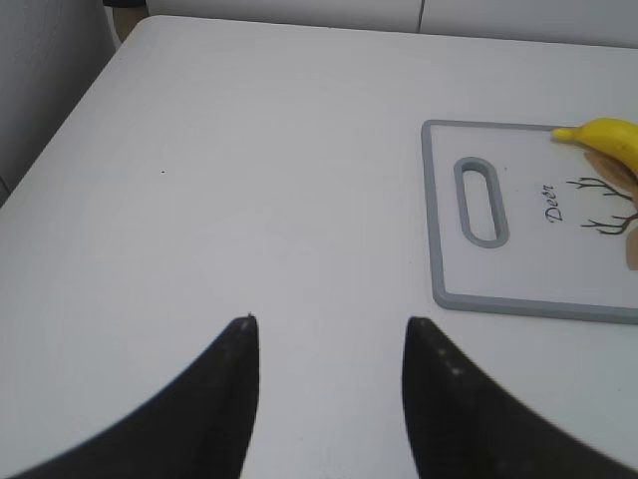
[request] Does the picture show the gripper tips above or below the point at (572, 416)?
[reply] above
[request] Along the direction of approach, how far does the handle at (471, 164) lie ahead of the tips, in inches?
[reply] ~14.8 in
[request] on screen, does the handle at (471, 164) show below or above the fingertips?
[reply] above
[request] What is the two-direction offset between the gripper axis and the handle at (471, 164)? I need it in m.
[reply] 0.143 m to the right, 0.041 m down
